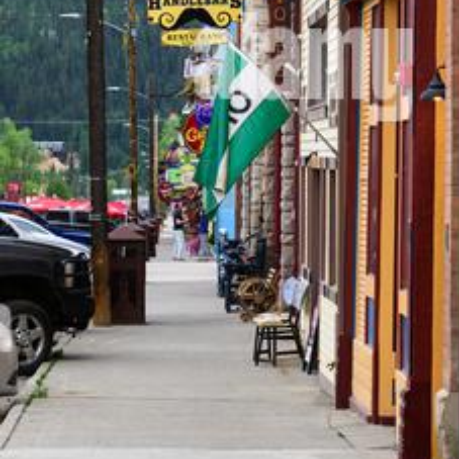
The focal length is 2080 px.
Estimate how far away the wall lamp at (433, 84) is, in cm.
1420.3
